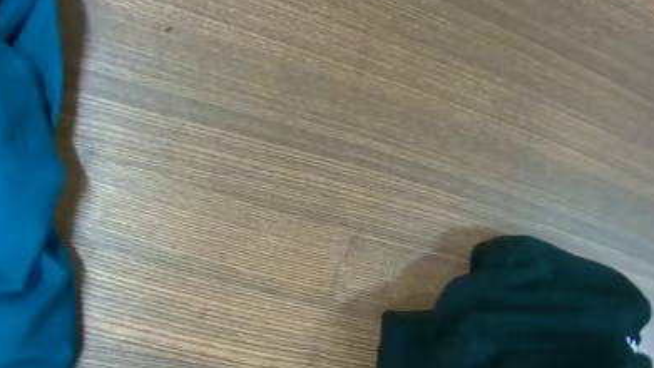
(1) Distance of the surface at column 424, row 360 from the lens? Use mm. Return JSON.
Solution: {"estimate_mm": 328}
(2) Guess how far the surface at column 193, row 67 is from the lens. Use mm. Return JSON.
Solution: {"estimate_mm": 345}
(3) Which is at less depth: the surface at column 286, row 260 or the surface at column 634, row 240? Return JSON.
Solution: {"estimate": "surface at column 286, row 260"}
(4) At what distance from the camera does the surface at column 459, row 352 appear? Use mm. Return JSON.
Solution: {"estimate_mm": 321}
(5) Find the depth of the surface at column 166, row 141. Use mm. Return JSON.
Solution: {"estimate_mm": 333}
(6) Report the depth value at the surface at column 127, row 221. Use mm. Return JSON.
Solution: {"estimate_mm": 320}
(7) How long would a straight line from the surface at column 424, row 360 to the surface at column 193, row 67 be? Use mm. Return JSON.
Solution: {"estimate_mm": 231}
